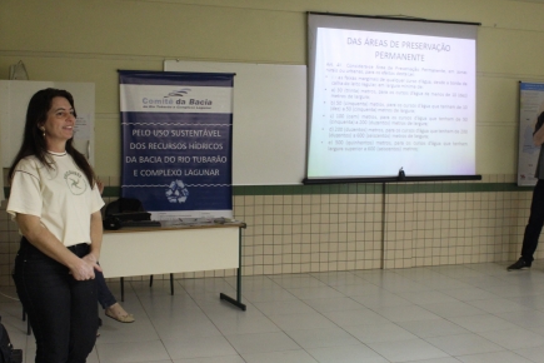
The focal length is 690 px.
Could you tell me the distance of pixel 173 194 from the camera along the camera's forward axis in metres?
6.41

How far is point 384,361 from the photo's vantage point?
14.2 feet

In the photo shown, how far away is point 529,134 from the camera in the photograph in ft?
24.7

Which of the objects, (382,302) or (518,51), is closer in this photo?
(382,302)

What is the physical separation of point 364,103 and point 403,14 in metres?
1.02

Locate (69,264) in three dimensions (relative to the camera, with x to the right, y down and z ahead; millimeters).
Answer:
(-842, 346, 2937)

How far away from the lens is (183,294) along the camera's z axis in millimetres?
5998

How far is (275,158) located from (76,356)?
378cm

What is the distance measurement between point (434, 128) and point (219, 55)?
2338 millimetres

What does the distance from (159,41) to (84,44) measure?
651mm

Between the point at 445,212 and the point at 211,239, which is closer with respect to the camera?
the point at 211,239

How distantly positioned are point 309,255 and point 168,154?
1722 mm

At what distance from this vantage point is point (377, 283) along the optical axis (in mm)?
6476

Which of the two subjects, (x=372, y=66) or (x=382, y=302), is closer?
(x=382, y=302)

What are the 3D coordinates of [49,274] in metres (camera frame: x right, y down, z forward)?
(-0.94, 0.39, 2.97)

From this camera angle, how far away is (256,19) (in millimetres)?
6571

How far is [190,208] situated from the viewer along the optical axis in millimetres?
6468

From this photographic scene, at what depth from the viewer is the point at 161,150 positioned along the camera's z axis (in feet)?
20.9

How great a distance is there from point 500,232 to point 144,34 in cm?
433

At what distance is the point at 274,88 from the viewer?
21.8 feet

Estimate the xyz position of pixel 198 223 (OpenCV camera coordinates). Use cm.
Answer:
(-57, 32, 538)
